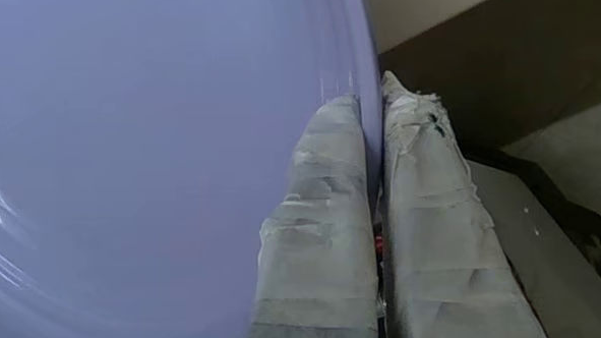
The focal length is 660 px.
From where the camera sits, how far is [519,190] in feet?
3.022

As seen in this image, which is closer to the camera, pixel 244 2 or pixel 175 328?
pixel 244 2

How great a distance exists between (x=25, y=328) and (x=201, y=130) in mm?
81

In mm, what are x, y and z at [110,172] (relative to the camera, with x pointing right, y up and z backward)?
(-51, -1, -179)

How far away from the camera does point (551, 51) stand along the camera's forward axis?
1048mm

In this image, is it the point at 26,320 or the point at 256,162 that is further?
the point at 26,320

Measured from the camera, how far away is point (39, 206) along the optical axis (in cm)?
19.0

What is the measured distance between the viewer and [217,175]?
0.167m

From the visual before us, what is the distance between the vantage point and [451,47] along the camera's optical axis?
1.088 m

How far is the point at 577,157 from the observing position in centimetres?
109.7

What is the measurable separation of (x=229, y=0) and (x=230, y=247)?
0.202ft

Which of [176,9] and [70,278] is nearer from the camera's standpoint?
[176,9]

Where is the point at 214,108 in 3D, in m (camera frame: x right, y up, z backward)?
(-0.021, 0.015, -0.162)

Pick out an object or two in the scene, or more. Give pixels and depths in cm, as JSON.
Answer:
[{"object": "dish", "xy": [43, 83], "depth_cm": 17.8}]

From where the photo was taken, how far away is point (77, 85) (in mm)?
174

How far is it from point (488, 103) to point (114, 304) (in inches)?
39.47

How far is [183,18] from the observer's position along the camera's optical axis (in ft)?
0.515

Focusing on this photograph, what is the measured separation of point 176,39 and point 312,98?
0.125ft
